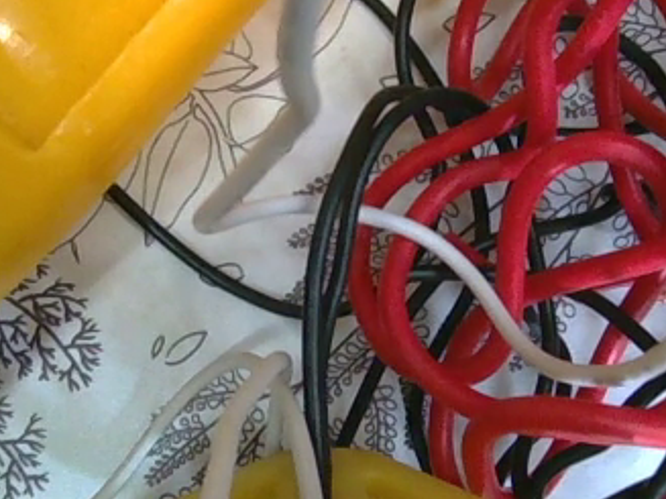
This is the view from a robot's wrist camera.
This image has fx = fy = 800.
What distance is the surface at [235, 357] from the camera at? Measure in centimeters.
10.1 cm.
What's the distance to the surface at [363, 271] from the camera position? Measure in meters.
0.091 m.
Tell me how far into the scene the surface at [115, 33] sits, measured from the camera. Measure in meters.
0.070 m.
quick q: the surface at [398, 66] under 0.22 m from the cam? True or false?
True.
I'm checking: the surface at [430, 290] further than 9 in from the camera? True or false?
False.
